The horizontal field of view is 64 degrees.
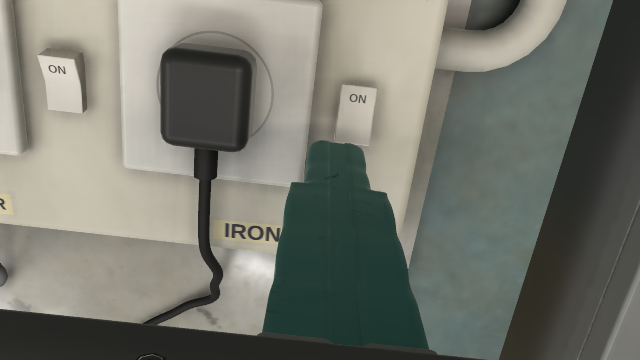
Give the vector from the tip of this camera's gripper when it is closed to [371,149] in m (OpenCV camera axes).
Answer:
(0.019, -0.010, 0.032)

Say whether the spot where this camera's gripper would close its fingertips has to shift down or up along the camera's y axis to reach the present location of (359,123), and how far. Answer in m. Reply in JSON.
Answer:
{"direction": "up", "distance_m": 0.021}

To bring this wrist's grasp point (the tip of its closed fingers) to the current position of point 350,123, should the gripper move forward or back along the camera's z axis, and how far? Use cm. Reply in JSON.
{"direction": "forward", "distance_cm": 2.1}

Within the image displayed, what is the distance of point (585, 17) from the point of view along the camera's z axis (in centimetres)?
25.9

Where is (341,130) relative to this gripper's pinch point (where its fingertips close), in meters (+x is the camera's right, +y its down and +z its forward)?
(0.004, -0.018, 0.021)

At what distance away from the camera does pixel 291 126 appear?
22.8cm

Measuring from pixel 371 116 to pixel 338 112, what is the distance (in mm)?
15

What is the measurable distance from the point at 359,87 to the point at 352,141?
0.94 inches

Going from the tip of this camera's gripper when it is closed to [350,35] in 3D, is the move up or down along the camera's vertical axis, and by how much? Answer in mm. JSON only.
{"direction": "up", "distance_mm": 58}

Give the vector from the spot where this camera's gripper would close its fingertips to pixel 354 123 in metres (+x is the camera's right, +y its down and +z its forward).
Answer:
(0.010, -0.021, 0.021)

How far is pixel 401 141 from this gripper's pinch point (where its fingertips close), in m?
0.047

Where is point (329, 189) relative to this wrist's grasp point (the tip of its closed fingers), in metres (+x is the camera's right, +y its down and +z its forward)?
(-0.002, 0.007, -0.050)

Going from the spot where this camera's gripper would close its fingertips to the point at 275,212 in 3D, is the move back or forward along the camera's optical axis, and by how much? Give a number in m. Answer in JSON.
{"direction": "forward", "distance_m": 0.046}

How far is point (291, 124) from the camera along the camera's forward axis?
22.7 centimetres

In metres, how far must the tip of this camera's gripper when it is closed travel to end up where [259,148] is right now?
0.042

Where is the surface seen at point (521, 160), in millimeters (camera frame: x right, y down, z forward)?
(113, -11, 289)

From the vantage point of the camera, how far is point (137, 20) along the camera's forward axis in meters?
0.212

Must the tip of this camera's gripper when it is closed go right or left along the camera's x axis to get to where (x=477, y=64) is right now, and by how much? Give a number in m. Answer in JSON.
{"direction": "right", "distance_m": 0.070}

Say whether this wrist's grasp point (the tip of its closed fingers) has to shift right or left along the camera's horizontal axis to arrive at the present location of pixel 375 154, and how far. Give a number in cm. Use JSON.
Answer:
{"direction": "right", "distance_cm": 2.1}

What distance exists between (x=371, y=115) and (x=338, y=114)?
0.048 feet
